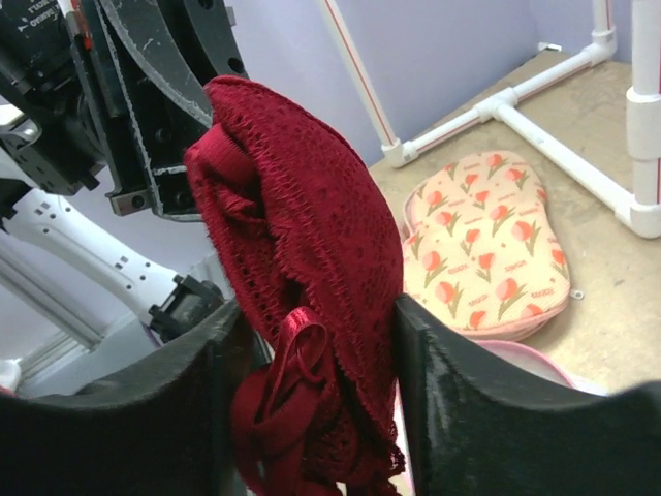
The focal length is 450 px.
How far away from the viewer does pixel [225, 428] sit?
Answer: Approx. 0.099 m.
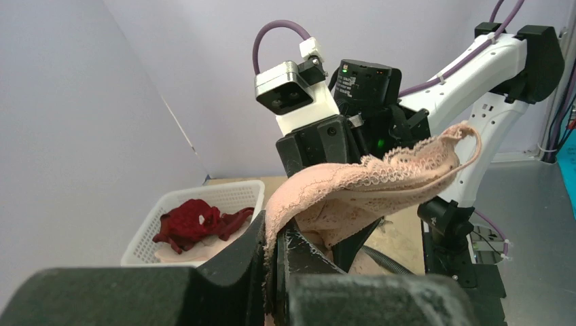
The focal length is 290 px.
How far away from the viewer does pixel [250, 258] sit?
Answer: Approx. 0.085 m.
